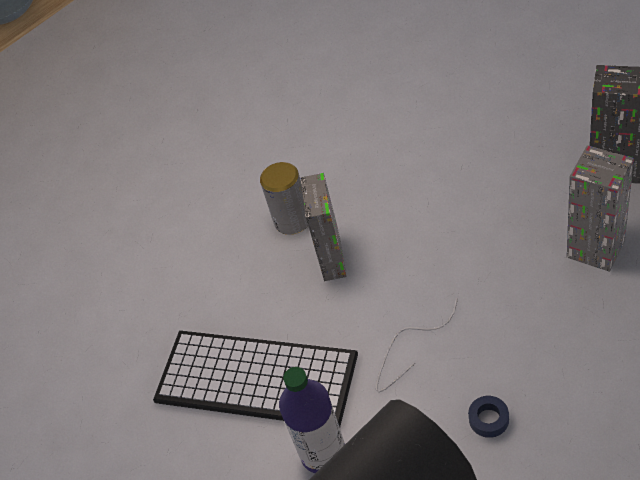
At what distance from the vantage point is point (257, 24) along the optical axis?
6.803 feet

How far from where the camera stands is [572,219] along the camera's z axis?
4.860 feet

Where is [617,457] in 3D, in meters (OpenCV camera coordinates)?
(0.410, 0.300, 1.341)

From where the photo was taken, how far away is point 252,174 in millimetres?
1799

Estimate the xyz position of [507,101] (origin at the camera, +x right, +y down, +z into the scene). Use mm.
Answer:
(347, -257, 1803)

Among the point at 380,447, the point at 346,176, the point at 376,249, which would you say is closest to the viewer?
the point at 380,447

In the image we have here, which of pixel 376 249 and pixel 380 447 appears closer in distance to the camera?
pixel 380 447

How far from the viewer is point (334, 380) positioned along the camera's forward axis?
1.475 m

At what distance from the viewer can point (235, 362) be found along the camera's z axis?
1.526 m

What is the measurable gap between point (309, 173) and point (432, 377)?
1.602 feet

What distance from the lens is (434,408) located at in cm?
143.6

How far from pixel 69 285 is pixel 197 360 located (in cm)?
31.7

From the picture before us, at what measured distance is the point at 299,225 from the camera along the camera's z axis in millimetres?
1675

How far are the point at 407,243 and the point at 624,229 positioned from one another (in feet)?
1.145

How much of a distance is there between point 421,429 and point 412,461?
2.9cm

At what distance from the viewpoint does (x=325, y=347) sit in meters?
1.518

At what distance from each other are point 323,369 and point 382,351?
3.84 inches

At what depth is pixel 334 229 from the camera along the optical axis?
1.519 m

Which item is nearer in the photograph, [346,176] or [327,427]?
[327,427]

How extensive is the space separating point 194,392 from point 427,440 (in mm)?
755

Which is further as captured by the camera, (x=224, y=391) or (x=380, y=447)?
(x=224, y=391)

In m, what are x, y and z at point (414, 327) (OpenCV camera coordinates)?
(0.148, 0.137, 1.526)

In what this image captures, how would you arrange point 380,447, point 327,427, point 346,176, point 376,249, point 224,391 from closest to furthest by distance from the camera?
point 380,447, point 327,427, point 224,391, point 376,249, point 346,176
